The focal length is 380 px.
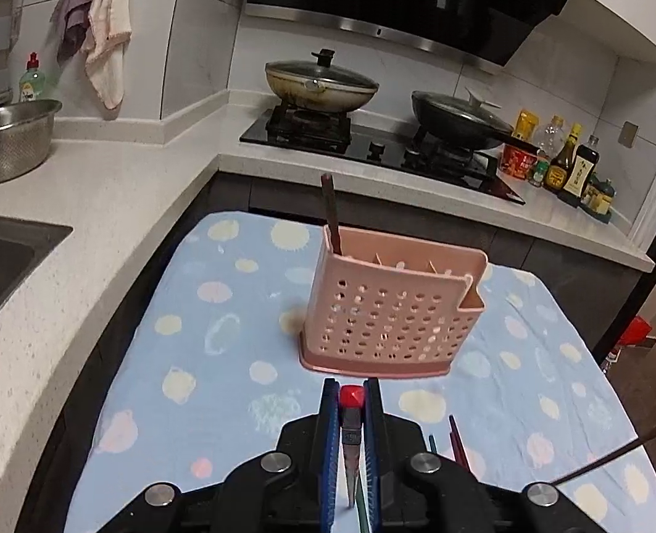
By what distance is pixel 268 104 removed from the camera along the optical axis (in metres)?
1.227

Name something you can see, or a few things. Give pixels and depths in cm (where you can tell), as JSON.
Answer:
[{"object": "cloth-covered table", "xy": [226, 334], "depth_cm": 41.1}, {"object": "pink utensil caddy", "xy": [386, 314], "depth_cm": 36.1}, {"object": "brown chopstick", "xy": [615, 454]}]

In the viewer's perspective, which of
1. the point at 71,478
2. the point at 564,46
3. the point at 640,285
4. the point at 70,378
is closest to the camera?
the point at 71,478

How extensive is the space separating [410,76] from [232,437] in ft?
4.115

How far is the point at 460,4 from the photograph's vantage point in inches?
35.51

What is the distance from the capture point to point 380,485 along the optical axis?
0.227 ft

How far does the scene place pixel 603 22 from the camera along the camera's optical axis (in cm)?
78.0

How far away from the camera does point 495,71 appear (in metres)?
1.104

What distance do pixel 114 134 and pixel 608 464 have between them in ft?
3.468

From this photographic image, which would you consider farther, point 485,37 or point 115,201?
point 485,37

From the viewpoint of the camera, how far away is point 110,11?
53.5cm

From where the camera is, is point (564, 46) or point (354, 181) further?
point (564, 46)

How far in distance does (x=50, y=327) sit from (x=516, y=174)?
4.401ft

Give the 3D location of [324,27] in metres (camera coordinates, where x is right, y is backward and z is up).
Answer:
(-0.024, -1.099, 0.806)

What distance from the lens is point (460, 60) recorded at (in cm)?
110.1

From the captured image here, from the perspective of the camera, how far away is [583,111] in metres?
1.198

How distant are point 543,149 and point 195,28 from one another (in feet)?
4.025

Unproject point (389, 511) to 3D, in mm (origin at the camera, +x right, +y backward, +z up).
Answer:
(11, -63, -48)
